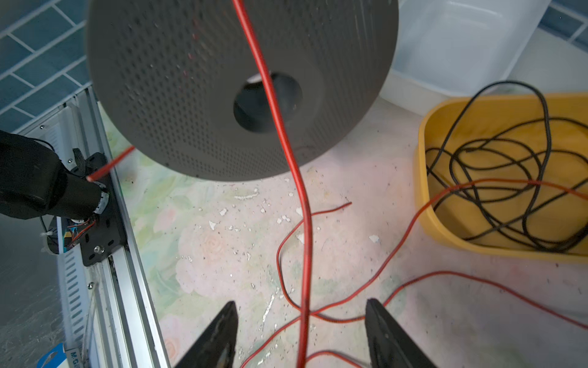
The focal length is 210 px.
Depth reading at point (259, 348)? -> About 10.0in
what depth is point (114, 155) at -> About 16.0in
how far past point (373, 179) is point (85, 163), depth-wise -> About 3.9in
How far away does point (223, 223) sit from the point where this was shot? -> About 12.5in
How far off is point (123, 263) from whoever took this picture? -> About 12.9in
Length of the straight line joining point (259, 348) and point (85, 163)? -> About 17.7in
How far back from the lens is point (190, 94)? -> About 5.1in
